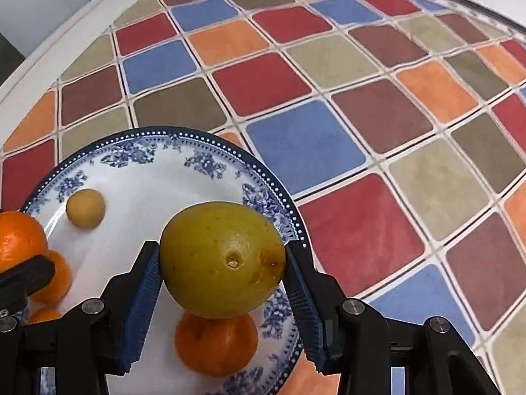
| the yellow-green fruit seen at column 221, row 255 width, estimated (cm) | 4.7 |
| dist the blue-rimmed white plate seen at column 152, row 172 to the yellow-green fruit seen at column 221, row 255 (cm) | 12.7 |
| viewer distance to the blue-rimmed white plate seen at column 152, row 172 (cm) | 21.5 |
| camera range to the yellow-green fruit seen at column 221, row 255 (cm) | 10.1 |
